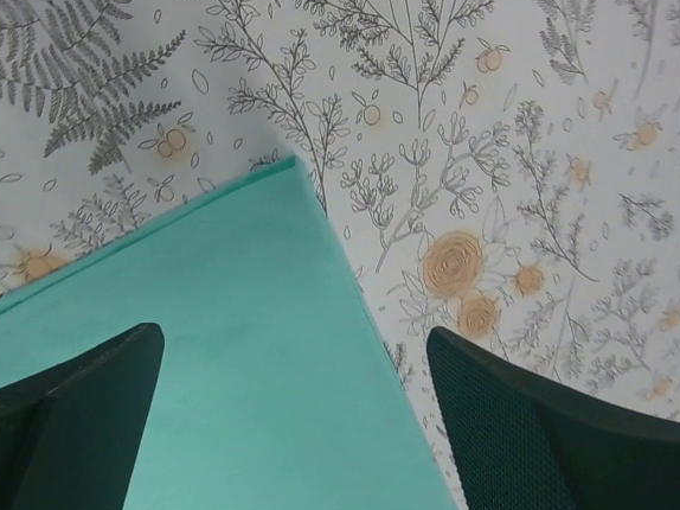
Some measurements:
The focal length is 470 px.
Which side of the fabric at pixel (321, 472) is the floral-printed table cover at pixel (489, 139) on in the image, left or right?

Right.

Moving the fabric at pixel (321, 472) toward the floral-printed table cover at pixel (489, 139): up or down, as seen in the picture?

Up.

